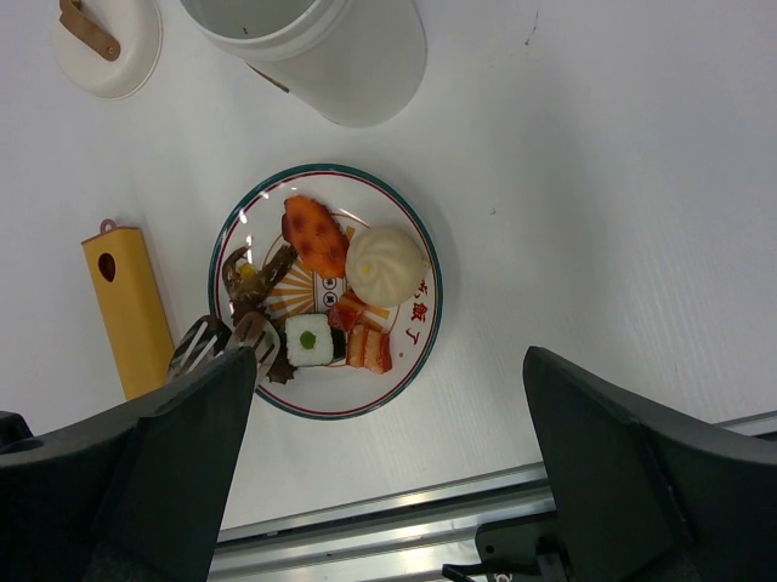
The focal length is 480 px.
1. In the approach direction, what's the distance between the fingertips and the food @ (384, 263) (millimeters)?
149
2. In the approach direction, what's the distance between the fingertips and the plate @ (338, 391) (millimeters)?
106
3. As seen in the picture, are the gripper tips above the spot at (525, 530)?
yes
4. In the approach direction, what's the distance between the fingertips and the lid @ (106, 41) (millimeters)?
351
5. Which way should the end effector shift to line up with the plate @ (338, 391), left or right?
left
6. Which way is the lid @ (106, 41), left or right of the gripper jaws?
left
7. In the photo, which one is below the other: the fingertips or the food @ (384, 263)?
the fingertips
